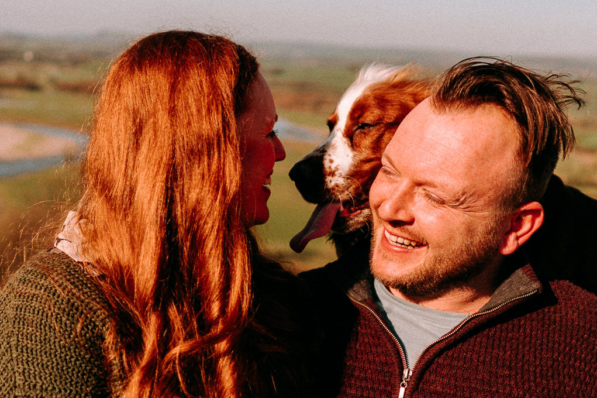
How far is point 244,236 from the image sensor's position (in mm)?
1871

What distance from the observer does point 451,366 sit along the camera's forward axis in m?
2.14

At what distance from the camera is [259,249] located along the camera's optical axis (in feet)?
7.17

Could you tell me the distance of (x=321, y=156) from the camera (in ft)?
13.6

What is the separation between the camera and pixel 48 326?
152cm

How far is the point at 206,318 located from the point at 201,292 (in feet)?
0.24

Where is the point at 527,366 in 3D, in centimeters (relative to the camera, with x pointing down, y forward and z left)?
(55, 212, -75)

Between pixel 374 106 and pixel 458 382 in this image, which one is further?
pixel 374 106

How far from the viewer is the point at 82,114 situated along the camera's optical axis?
2097 mm

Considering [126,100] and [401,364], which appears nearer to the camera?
[126,100]

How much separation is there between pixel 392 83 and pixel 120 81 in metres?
2.60

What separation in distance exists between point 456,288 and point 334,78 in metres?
58.1

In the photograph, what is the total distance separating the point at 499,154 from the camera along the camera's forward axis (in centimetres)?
226

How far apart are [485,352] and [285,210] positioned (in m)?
15.9

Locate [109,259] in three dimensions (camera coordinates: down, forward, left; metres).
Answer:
(0.16, 1.72, 0.51)

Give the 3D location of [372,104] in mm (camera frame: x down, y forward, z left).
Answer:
(-592, 4063, -463)

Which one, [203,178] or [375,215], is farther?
[375,215]

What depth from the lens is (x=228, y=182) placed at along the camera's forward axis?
178 cm

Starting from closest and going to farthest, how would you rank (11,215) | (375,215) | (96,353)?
(96,353) → (375,215) → (11,215)

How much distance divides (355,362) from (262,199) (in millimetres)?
654

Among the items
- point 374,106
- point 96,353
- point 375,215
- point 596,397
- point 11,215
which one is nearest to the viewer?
point 96,353

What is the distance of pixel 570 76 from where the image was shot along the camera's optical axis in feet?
8.57

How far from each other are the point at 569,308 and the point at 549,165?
54 centimetres
